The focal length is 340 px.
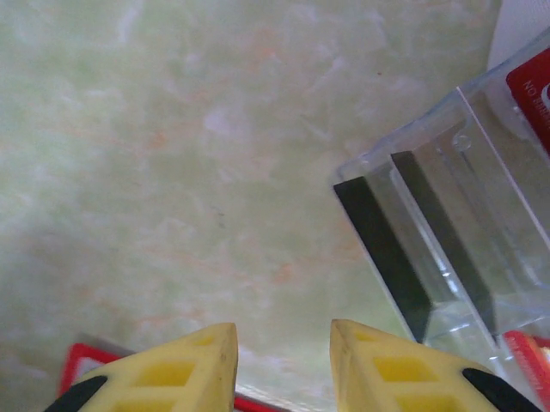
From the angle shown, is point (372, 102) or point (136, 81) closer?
point (372, 102)

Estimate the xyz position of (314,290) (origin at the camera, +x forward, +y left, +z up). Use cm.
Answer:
(20.8, -2.3, -5.2)

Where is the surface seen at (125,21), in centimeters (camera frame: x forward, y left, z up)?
(23.2, 10.6, 13.0)

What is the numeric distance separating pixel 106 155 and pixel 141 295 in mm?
100

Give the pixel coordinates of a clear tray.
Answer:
[481,154]

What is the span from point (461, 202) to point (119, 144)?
222 mm

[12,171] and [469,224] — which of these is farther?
[12,171]

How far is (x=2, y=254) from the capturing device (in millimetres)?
244

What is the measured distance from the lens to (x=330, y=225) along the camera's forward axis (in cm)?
20.7

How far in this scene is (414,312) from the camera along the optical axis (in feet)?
0.57

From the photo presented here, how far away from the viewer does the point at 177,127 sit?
224 mm

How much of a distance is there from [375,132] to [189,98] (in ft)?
0.41

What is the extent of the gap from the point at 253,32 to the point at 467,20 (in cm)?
13.0

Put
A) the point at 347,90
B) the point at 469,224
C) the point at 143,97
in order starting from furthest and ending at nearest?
1. the point at 143,97
2. the point at 347,90
3. the point at 469,224

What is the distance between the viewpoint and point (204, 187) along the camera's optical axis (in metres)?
0.22

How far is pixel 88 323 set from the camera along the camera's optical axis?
0.23m

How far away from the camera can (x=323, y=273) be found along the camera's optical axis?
0.679 feet

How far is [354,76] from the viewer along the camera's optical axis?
0.677 ft
